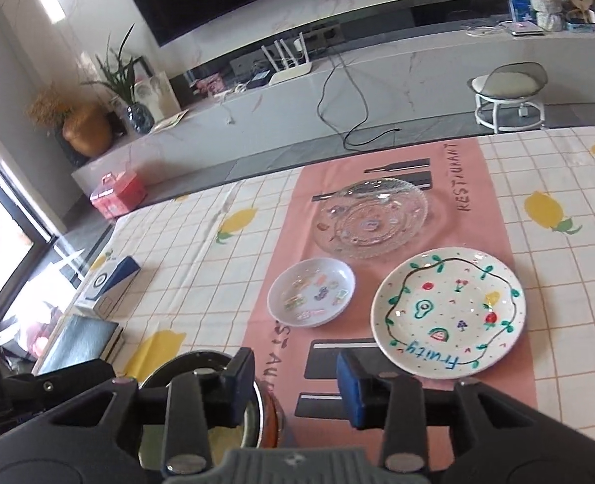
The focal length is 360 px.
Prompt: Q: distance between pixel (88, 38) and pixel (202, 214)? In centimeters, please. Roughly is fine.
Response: Around 188 cm

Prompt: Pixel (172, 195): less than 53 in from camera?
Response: No

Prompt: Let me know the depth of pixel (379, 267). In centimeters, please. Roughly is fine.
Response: Around 40 cm

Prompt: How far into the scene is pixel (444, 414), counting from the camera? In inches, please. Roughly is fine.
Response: Around 3 in

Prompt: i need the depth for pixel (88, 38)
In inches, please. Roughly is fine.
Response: Around 66 in

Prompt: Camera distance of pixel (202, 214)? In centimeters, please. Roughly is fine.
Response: Around 64 cm

